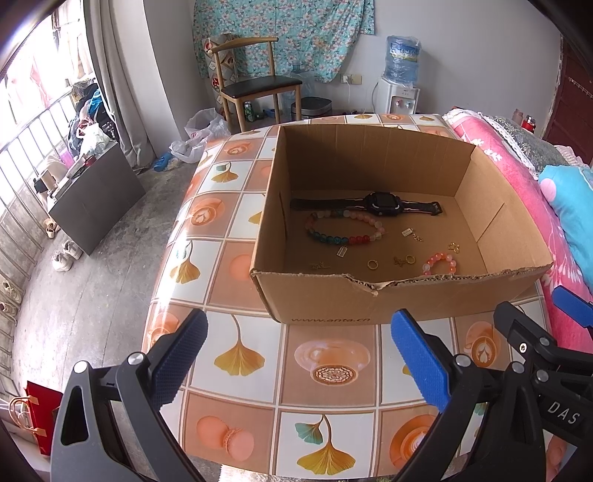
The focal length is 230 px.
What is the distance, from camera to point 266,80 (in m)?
1.059

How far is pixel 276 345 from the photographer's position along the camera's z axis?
8.69 inches

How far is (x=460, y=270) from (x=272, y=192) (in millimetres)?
259

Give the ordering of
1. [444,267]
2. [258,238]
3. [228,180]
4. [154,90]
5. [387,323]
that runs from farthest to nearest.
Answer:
[154,90]
[228,180]
[444,267]
[387,323]
[258,238]

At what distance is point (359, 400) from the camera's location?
0.181 meters

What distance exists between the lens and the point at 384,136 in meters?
0.266

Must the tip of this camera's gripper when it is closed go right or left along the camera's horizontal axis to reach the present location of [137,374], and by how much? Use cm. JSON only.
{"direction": "left", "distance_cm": 5.5}

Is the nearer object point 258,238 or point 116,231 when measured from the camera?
point 258,238

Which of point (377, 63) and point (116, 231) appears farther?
point (377, 63)

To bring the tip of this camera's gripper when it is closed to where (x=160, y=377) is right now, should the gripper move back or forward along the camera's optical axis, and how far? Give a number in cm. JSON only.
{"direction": "back", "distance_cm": 6.8}

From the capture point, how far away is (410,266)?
260 millimetres

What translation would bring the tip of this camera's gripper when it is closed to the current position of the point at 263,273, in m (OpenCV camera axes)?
(-0.020, -0.020, 0.008)

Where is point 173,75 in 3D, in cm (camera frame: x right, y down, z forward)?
(-81.8, -115.6, 100.7)

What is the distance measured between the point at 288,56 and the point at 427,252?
1770mm

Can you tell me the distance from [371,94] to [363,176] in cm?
171.8

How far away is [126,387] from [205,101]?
200.2 cm

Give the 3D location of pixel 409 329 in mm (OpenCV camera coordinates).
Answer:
(48, 34, 85)

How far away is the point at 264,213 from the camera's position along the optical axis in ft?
0.542

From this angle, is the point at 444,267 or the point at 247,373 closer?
the point at 247,373

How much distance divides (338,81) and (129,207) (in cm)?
173.5

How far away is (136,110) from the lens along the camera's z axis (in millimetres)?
1042

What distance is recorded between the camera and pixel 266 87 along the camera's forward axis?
3.200ft

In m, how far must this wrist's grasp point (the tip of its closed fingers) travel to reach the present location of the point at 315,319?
0.088

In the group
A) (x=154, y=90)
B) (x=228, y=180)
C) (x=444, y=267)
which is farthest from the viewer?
(x=154, y=90)

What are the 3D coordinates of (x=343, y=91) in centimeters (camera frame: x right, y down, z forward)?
(37.4, -126.8, 148.0)

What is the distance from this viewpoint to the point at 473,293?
0.515ft

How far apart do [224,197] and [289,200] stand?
120 millimetres
